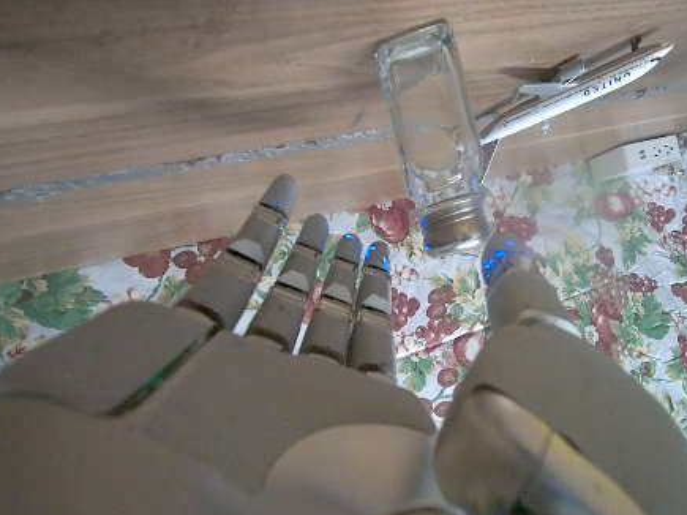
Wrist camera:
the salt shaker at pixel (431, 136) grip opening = 3.8 centimeters
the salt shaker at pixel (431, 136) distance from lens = 16.6 centimeters
